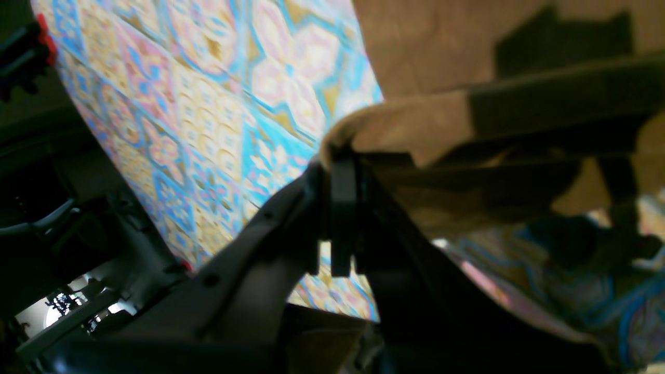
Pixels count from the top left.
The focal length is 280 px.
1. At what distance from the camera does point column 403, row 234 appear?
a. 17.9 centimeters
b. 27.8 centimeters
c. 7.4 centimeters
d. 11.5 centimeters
c
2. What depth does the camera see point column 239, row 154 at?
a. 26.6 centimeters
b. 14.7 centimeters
a
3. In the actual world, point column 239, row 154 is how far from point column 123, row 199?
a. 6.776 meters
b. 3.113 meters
b
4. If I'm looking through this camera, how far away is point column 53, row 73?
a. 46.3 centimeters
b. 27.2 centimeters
a
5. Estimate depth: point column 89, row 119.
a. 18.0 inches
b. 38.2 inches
a
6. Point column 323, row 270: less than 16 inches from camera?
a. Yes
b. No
a
